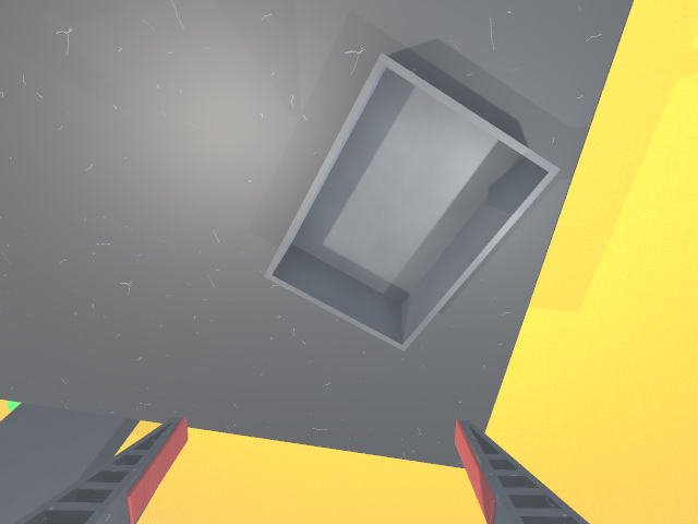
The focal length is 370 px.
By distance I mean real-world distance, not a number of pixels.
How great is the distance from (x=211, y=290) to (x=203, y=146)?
16.5cm

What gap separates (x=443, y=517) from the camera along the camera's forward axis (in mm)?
1877

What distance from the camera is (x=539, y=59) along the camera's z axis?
296 mm

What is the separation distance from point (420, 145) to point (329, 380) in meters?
0.307

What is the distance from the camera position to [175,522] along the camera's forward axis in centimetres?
220.3

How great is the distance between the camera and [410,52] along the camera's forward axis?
30.4 cm

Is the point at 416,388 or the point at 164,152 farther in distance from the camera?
the point at 416,388

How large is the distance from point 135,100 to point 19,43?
110mm

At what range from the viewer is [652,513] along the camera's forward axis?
168.0cm

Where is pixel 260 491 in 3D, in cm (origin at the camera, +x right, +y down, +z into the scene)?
(-46.6, 120.3, 195.9)

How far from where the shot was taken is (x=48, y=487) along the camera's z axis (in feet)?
3.337

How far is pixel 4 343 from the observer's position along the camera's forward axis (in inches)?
20.44

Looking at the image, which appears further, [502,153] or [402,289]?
[402,289]

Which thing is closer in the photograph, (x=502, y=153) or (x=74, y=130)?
(x=502, y=153)

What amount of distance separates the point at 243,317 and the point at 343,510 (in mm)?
1939

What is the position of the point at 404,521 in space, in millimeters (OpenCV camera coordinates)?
(284, 1336, 1929)

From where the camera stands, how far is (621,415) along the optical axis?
1445 mm
